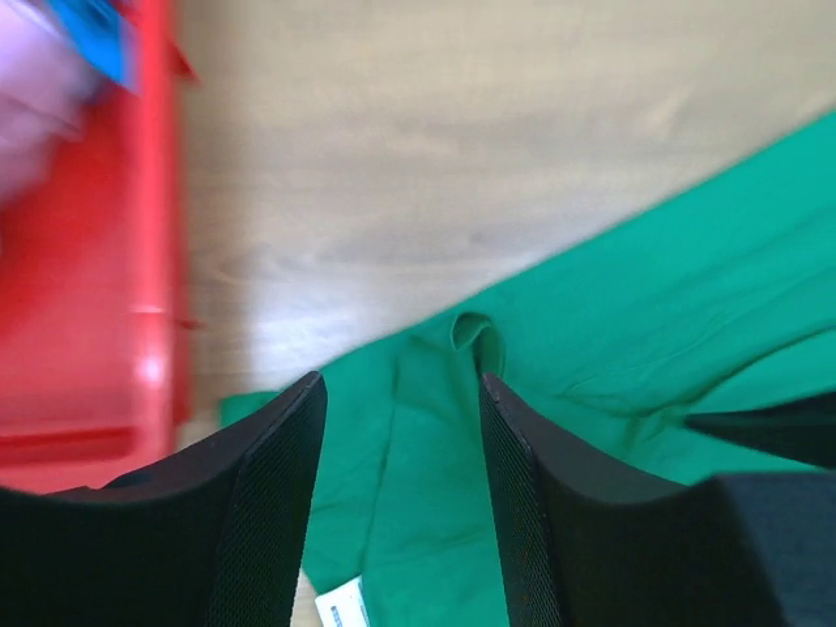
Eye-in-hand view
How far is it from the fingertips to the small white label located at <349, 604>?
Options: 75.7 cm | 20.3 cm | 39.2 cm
20.3 cm

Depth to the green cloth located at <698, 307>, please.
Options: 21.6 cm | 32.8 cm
32.8 cm

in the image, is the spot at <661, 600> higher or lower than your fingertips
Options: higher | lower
lower

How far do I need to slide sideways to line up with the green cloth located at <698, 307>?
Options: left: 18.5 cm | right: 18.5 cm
right: 18.5 cm

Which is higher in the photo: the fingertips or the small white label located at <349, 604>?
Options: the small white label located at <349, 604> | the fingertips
the fingertips

